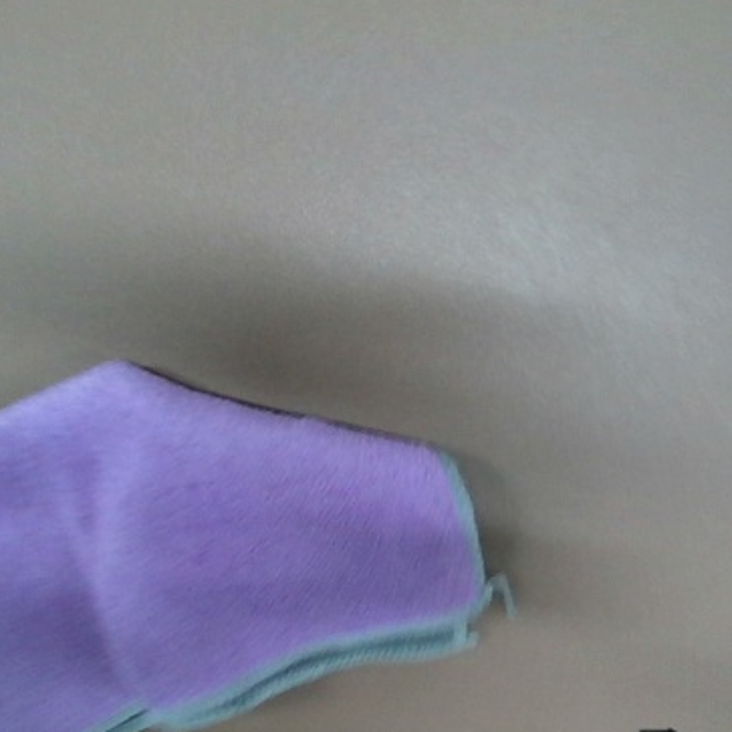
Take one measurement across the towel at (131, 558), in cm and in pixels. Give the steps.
Real size ≈ 12.3 cm
Edges: (74, 378), (186, 729)
Size in the image = √((186 - 74)² + (729 - 378)²) = 368 px
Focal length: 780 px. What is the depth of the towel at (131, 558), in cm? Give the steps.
Depth = focal length × real size / size in the image = 780 × 12.3 / 368 = 26.1 cm
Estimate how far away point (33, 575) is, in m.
0.26
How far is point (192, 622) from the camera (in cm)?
25.8
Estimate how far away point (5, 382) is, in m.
0.25
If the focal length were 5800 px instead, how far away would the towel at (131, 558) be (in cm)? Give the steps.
Depth = focal length × real size / size in the image = 5800 × 12.3 / 368 = 193.9 cm
